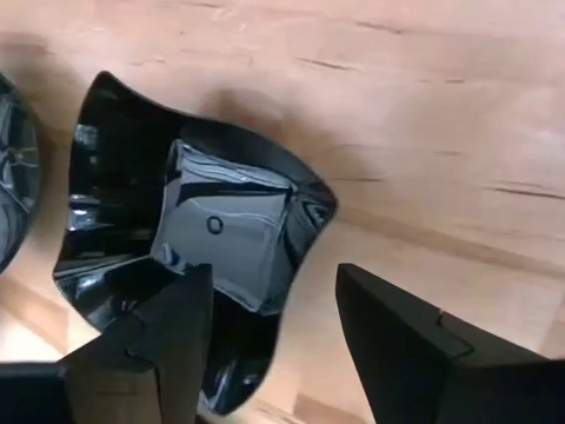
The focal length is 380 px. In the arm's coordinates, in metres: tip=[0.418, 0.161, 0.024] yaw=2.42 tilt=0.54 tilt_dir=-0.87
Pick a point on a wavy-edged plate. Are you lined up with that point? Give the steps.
Wavy-edged plate: pixel (184, 230)
Where the gripper would land: (280, 276)
Gap right in the picture ≈ -0.033 m
Gap up in the picture ≈ 0.009 m
Picture right, in the arm's axes = (cos(yaw), sin(yaw)) = (cos(2.42), sin(2.42)) = (-0.751, 0.661)
Picture up, in the arm's axes = (-sin(yaw), cos(yaw)) = (-0.661, -0.751)
Move = gap right × picture right + gap up × picture up = -0.033 × (-0.751, 0.661) + 0.009 × (-0.661, -0.751) = (0.019, -0.029) m
New position = tip + move = (0.418, 0.161) + (0.019, -0.029) = (0.437, 0.132) m
Length of the move = √(0.019² + (-0.029)²) = 0.035 m
Lined up (within 0.02 m)? 0.035 ≥ 0.02, so no
